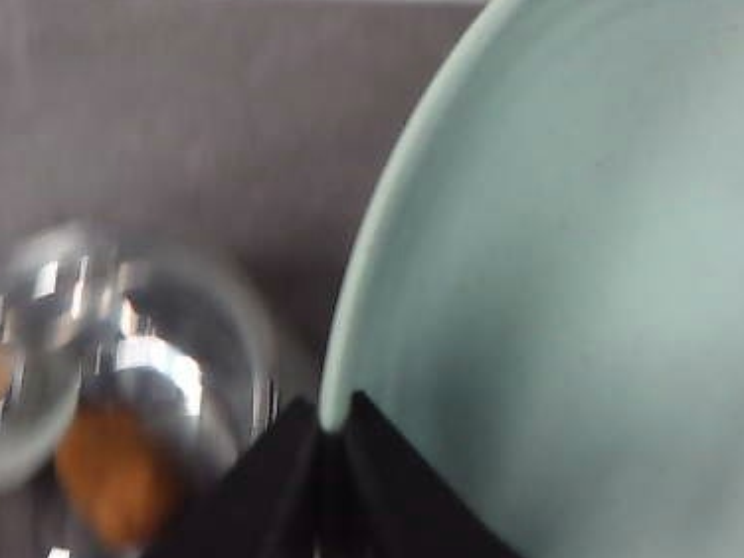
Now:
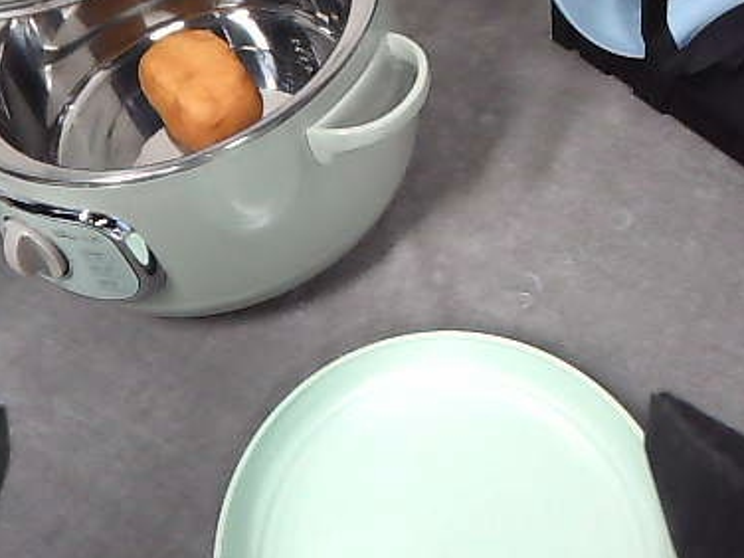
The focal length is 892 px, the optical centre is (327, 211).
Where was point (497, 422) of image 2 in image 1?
out of view
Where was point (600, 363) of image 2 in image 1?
out of view
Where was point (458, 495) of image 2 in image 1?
out of view
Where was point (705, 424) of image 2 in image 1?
on the gripper
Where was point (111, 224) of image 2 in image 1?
out of view
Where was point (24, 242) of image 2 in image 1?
out of view
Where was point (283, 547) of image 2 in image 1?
out of view
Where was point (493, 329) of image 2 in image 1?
out of view
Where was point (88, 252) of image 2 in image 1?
out of view
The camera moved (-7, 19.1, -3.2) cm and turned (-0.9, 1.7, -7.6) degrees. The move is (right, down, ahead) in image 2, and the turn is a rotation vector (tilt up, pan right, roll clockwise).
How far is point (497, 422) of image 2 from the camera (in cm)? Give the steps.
Same point in image 1: out of view, so can't triangulate
Depth: about 42.2 cm
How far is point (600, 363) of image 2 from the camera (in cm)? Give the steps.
Same point in image 1: out of view, so can't triangulate
Depth: about 44.1 cm
